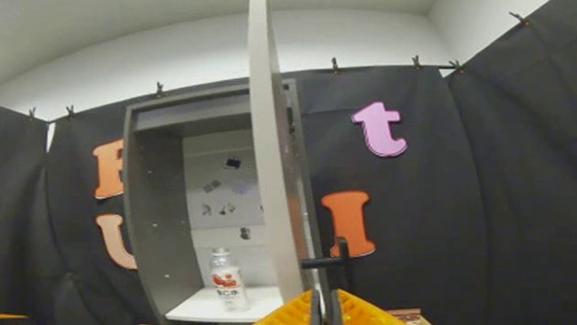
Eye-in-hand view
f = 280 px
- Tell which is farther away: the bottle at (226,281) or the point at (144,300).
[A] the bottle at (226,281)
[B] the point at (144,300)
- [B]
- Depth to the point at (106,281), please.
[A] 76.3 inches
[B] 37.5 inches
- [B]
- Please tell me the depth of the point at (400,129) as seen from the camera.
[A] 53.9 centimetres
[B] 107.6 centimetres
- [B]
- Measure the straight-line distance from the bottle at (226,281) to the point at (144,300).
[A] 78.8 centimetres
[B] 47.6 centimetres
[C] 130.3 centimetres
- [A]
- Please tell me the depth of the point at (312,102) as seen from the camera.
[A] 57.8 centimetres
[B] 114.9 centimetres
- [B]
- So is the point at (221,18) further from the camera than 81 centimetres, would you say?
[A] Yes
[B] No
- [A]
